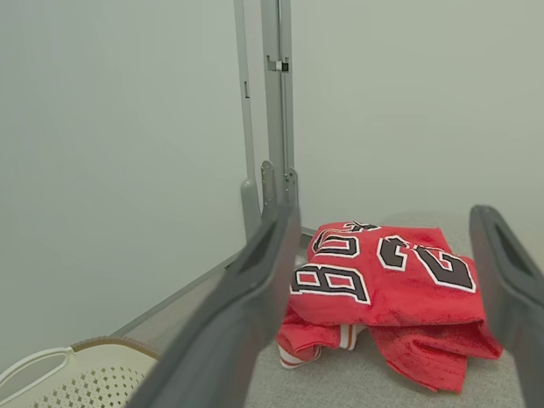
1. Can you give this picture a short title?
Red jersey between gripper fingers
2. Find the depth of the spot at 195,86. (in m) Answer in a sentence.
The camera is 0.818 metres from the spot at 195,86.
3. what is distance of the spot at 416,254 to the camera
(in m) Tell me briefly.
0.329 metres, roughly.
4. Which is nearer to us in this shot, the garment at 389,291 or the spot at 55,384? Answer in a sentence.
The garment at 389,291 is closer.
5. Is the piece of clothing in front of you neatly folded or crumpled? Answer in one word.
Crumpled
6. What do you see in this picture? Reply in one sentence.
A rumpled red jersey with black, white-edged lettering lies on a light gray surface beyond my two gripper fingers, with pale panels behind it and part of a cream perforated basket at the lower left.
